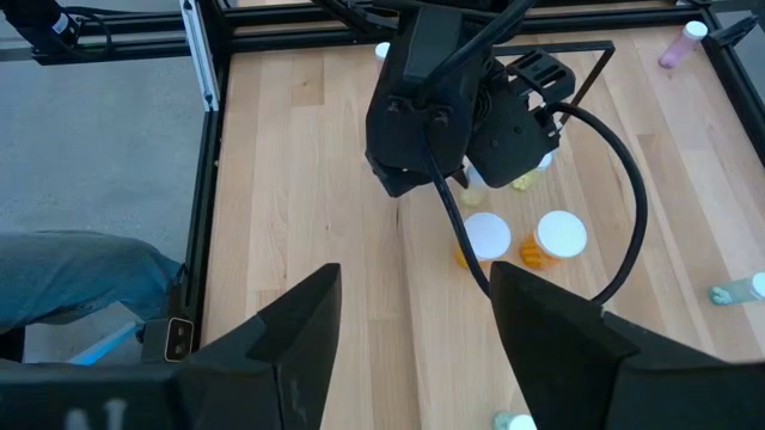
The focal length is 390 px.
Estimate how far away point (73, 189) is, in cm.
142.5
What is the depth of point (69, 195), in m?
1.417
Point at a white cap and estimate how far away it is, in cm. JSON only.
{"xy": [562, 232], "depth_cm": 35.5}
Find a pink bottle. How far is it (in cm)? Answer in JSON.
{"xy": [695, 30], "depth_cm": 50.6}
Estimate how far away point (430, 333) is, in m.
0.389
